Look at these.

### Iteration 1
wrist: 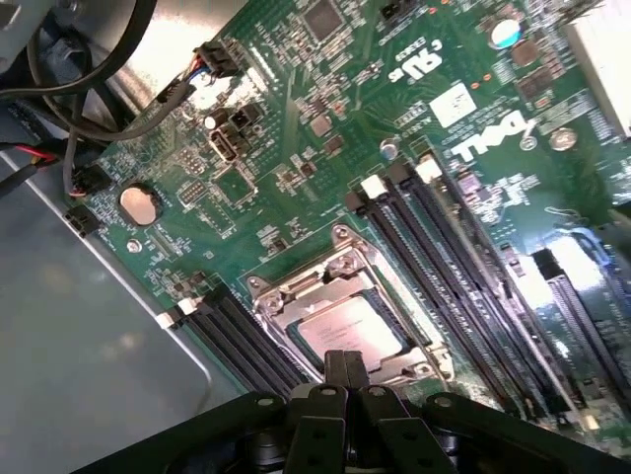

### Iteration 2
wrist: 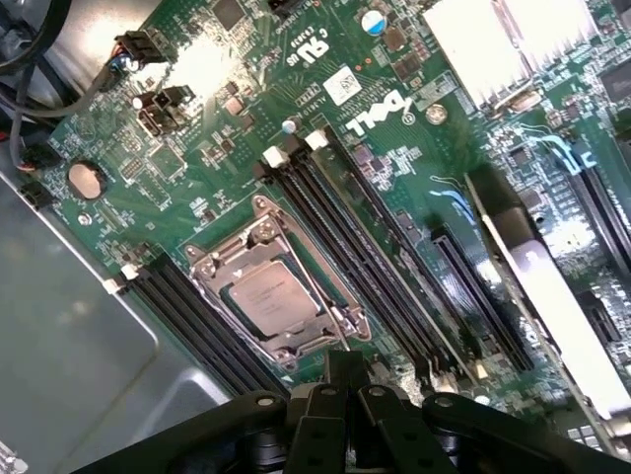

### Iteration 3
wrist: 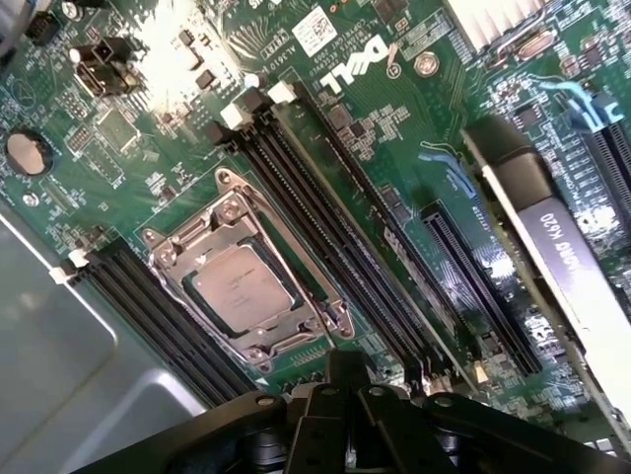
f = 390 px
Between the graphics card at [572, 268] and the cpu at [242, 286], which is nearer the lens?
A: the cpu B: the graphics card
B
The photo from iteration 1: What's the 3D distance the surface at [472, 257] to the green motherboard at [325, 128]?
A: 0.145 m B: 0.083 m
B
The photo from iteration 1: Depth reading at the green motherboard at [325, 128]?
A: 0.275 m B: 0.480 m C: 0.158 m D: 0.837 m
C
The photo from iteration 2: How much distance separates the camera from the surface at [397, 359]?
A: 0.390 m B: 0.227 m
B
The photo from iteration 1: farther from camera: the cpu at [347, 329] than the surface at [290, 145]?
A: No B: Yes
B
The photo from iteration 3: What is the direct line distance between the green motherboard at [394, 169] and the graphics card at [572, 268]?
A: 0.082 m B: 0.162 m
A
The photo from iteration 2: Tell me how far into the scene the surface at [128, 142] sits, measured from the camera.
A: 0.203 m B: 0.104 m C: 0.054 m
A
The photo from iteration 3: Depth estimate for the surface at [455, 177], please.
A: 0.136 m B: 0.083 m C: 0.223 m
A
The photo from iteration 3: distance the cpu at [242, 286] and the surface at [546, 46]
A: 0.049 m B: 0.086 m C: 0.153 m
C
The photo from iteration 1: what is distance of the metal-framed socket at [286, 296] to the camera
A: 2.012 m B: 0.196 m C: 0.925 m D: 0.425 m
B
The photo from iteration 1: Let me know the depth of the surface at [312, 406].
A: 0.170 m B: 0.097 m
B
